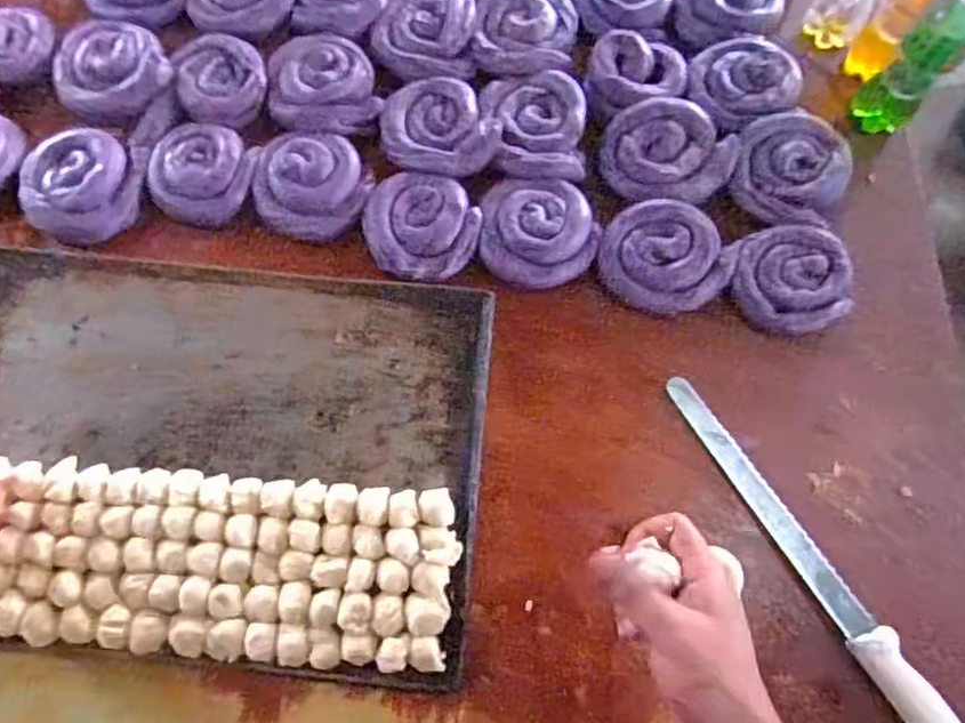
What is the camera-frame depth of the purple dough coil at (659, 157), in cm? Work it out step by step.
Opposite edges: (597, 150), (737, 150)
True size across the line of sight ≈ 13.8 cm
Size in the image = 737 - 597 = 140 px
Focal length ≈ 710 px
Depth = focal length · true size / size in the image = 710 · 13.8 / 140 = 70.0 cm
